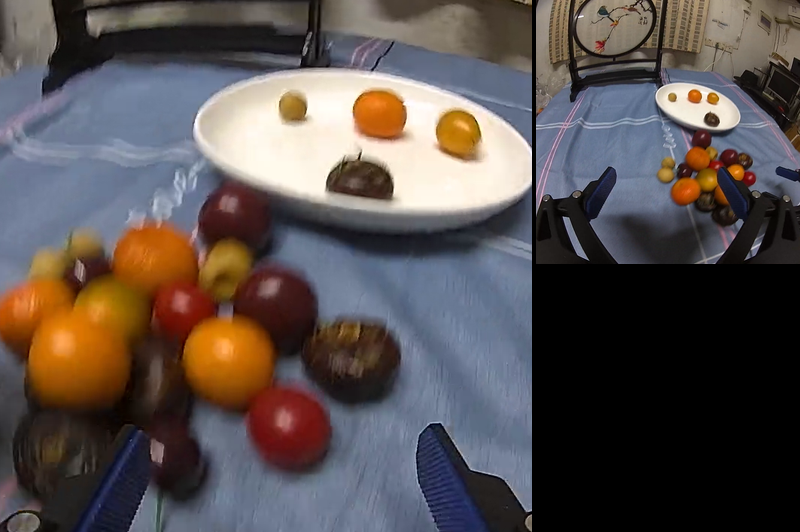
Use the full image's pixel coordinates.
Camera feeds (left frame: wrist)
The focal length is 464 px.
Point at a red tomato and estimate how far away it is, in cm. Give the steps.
Location: (288, 426)
Edge pixels: (256, 396), (321, 461)
Apparent span = sqrt((321 - 256)^2 + (461 - 396)^2) = 92 px
True span: about 3.3 cm
Distance = focal length * true span / apparent span = 464 * 3.3 / 92 = 16.6 cm
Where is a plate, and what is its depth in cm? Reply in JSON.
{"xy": [251, 139], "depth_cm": 35.1}
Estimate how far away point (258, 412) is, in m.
0.162
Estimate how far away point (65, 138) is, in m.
0.378
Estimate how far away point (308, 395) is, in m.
0.163
